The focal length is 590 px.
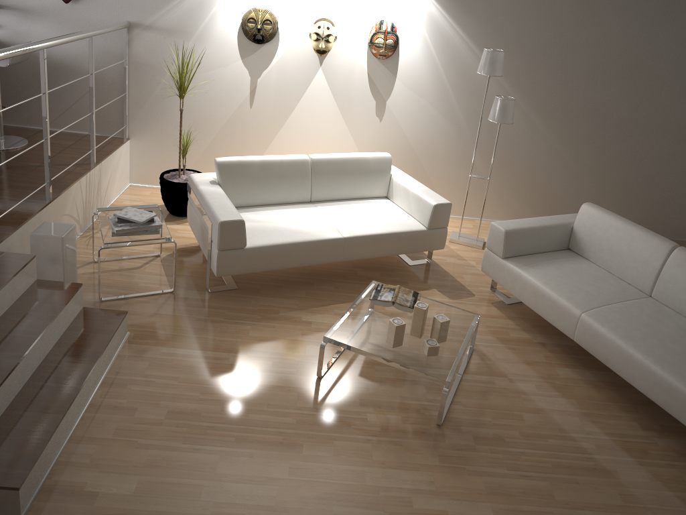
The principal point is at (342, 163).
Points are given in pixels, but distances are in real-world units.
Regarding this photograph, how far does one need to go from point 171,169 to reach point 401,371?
108 inches

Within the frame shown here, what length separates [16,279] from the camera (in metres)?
3.03

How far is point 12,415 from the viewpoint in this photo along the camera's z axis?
2.51 m

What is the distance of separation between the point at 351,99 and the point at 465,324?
2507mm

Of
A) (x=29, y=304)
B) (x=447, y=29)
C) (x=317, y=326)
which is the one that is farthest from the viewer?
(x=447, y=29)

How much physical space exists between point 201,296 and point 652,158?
4.28 metres

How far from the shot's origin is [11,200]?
12.6 ft

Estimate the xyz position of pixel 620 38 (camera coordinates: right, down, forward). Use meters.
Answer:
(2.44, -1.10, 5.16)

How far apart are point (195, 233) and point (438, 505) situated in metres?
2.45

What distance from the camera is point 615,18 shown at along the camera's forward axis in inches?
201

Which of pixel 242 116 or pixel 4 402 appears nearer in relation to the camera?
pixel 4 402

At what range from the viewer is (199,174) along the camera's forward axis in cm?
434

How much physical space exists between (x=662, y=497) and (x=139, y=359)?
8.69 feet

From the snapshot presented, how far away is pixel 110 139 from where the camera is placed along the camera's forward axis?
17.4ft

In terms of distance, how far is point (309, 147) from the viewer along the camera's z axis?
5430 mm

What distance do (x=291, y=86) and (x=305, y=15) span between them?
2.07ft

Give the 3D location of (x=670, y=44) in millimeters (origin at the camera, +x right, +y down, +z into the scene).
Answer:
(2891, -1050, 5183)

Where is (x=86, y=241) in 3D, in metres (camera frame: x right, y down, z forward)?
(-1.91, 0.58, 4.37)

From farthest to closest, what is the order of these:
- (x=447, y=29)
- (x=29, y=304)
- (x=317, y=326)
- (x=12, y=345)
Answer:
(x=447, y=29) → (x=317, y=326) → (x=29, y=304) → (x=12, y=345)

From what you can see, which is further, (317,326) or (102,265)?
(102,265)

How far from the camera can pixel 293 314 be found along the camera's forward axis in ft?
12.3

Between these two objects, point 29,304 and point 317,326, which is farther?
point 317,326

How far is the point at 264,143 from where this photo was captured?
5.41 m
